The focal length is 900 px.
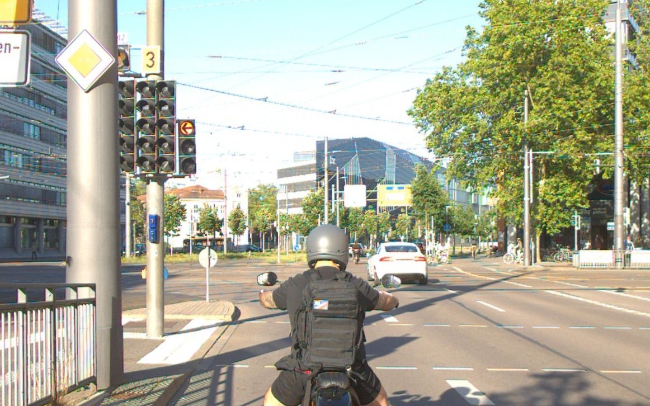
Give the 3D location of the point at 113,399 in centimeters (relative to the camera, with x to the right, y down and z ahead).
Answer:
(-185, 164, 785)

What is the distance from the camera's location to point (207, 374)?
10.1 m

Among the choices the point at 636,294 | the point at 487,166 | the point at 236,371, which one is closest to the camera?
the point at 236,371

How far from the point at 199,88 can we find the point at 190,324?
605 inches

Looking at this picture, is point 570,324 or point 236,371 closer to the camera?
point 236,371

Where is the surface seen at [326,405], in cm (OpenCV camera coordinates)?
(1, 101, 469)

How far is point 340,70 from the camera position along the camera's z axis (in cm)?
2665

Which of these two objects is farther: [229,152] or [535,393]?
[229,152]

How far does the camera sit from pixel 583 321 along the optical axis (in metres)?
18.1

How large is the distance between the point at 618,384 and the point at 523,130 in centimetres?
5200

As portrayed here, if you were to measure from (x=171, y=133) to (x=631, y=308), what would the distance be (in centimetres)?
1275

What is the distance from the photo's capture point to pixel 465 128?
224ft

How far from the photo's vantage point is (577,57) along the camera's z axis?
59.1 m

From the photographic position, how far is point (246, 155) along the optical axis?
145ft

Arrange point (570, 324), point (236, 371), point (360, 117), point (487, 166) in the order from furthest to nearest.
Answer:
point (487, 166)
point (360, 117)
point (570, 324)
point (236, 371)

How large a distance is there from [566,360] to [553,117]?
53461 millimetres

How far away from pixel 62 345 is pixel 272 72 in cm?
1946

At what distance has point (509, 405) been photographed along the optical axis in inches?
337

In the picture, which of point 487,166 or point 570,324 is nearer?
point 570,324

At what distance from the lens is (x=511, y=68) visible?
6217 cm

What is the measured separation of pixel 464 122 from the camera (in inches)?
2470

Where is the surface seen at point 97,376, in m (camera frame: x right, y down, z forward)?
(-2.09, 1.52, 8.24)

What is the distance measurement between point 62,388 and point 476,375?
17.2 feet
